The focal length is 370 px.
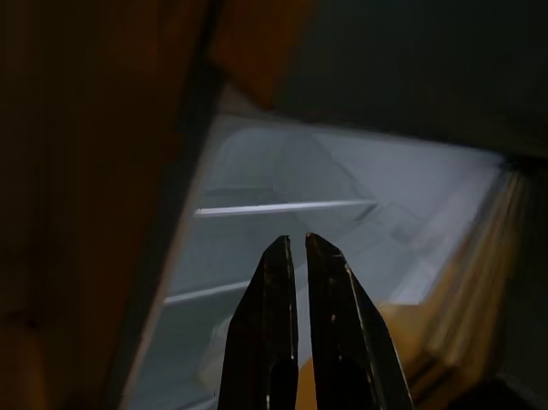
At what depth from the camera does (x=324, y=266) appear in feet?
0.295

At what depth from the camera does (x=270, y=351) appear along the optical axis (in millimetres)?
70

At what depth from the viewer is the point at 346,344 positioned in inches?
2.71

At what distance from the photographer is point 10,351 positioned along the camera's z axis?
83.7cm

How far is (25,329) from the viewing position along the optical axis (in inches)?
32.63

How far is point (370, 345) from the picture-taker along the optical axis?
7.0 cm

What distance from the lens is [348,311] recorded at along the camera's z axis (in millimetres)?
75

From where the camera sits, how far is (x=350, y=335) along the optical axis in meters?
0.070
